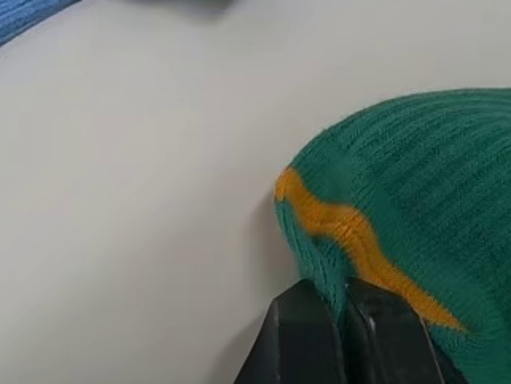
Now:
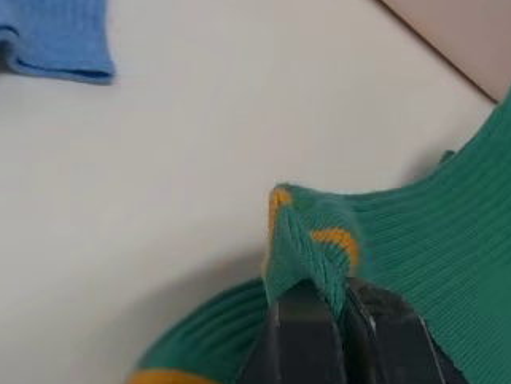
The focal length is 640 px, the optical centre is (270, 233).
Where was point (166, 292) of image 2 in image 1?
out of view
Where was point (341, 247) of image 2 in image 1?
on the gripper
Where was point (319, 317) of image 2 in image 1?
on the gripper
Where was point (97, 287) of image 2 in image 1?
hidden
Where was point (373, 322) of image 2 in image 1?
on the gripper
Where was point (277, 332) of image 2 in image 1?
on the gripper
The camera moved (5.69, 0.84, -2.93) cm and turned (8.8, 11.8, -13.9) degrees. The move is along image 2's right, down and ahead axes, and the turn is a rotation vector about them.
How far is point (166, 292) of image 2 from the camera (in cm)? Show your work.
Match in image 1: out of view, so can't triangulate
Depth by eye ≈ 16.9 cm
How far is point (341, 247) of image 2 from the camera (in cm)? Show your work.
Match in image 1: it moves with the camera, so can't triangulate
Depth by eye ≈ 10.1 cm
